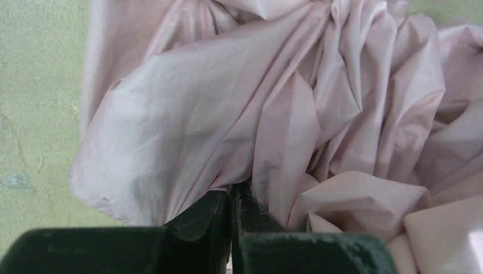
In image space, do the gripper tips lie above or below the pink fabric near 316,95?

below

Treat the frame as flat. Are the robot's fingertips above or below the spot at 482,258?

above

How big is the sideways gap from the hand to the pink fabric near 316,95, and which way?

right: 4.1 centimetres

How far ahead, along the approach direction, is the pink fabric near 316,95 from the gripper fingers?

about 1.2 centimetres

